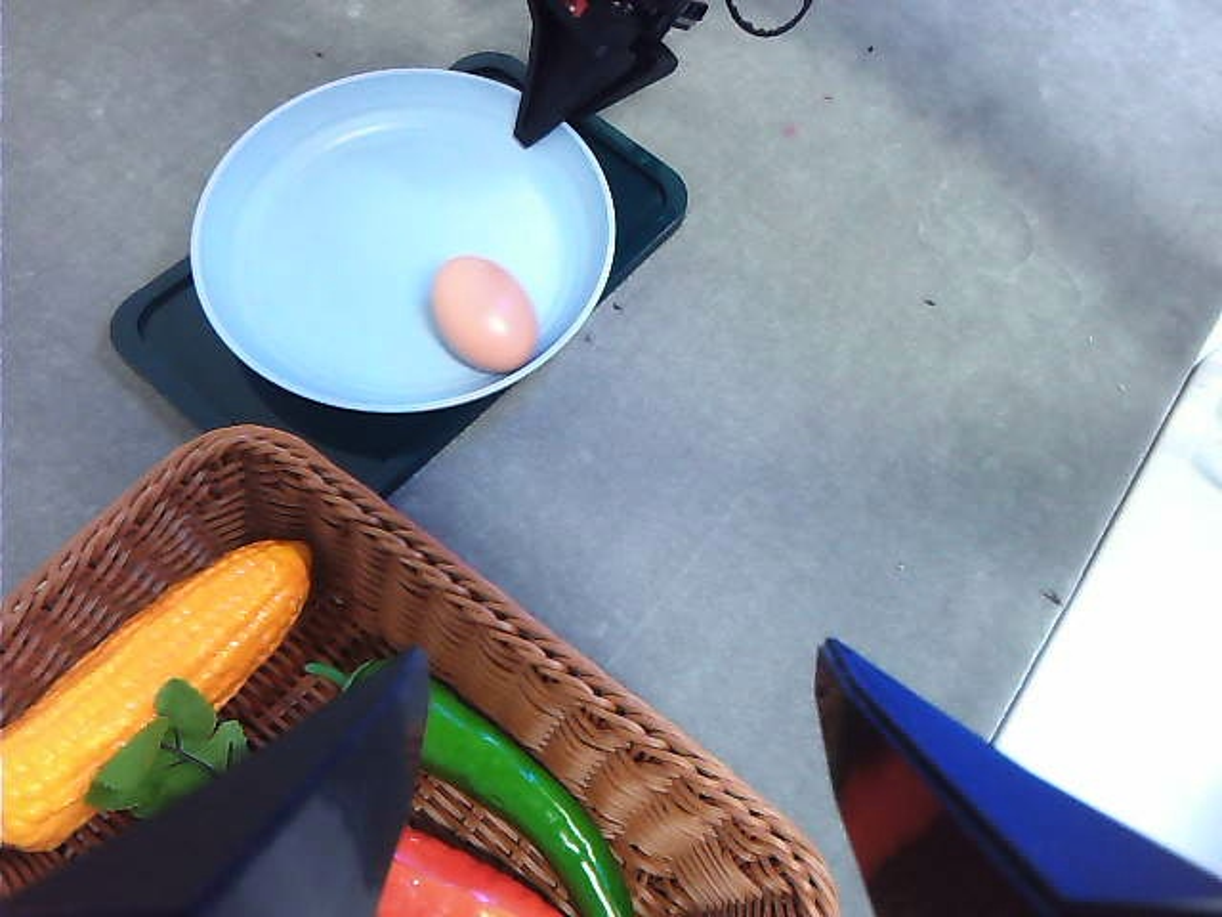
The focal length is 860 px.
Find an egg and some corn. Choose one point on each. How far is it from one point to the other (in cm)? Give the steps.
Egg: at (485, 319), depth ≈ 40.5 cm
Corn: at (218, 621), depth ≈ 31.7 cm
Gap across the image ≈ 14.9 cm
Depth gap = 40.5 - 31.7 = 8.8 cm
Distance = √(gap across the image² + depth gap²) = √(14.9² + 8.8²) = 17.3 cm
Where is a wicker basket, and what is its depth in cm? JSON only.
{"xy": [701, 845], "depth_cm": 30.9}
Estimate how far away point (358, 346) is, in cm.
42.5
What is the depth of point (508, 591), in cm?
38.2
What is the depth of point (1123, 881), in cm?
6.9
